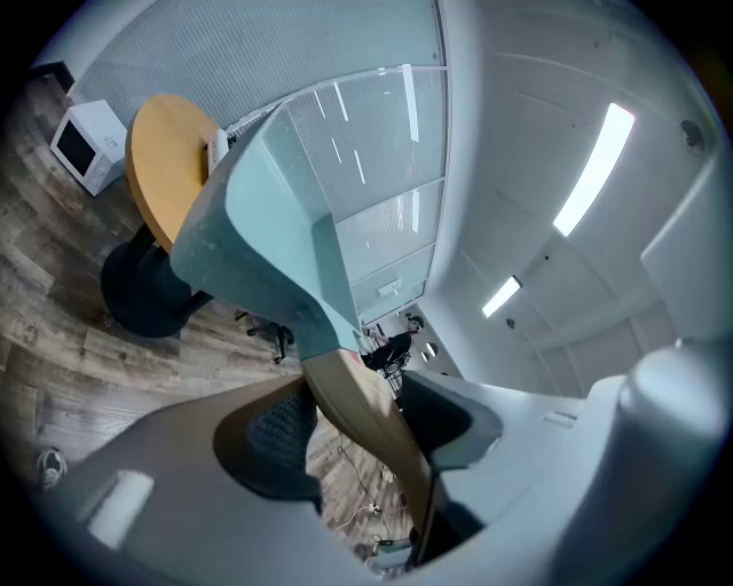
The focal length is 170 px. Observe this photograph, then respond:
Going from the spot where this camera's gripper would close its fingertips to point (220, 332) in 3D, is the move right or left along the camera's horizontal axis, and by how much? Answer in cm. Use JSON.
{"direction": "left", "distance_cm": 100.5}

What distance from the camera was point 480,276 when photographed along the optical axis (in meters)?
2.651

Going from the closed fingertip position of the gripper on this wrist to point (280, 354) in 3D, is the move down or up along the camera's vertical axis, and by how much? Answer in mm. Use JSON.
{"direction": "down", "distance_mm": 553}

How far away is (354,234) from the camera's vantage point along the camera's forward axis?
1744mm

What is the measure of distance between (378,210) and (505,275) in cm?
213.0

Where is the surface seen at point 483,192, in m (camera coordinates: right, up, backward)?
(1.598, 1.344, -1.875)

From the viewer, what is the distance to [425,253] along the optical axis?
2.591 m

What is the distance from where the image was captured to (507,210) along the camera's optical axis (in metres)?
1.690

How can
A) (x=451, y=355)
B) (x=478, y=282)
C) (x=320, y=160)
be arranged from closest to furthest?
(x=320, y=160)
(x=478, y=282)
(x=451, y=355)

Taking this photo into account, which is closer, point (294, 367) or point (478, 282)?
point (294, 367)

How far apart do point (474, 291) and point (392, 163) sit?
2707 mm

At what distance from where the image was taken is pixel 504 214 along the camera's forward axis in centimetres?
177.3

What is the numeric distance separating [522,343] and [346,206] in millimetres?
3236

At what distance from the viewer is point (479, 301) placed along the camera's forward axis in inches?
115.33

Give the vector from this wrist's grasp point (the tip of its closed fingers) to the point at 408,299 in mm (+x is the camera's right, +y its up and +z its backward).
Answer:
(974, -113, -3781)

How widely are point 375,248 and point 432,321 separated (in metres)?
2.657

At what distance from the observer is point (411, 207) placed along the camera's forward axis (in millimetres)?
1739

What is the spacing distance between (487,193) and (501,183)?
0.874 feet

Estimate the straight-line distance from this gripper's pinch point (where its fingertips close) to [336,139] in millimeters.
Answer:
1400

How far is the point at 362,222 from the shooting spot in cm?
166.3

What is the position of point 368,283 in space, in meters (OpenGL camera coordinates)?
(0.041, 0.135, -2.620)

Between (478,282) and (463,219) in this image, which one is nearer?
(463,219)

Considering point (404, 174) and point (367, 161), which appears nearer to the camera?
point (367, 161)

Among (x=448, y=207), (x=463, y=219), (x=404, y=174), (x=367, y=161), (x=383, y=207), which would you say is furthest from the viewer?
(x=463, y=219)

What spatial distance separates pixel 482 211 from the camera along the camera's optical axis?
2.066m

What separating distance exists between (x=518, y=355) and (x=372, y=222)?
3.200 m

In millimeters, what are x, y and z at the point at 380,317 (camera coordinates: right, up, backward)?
(363, -608, -4053)
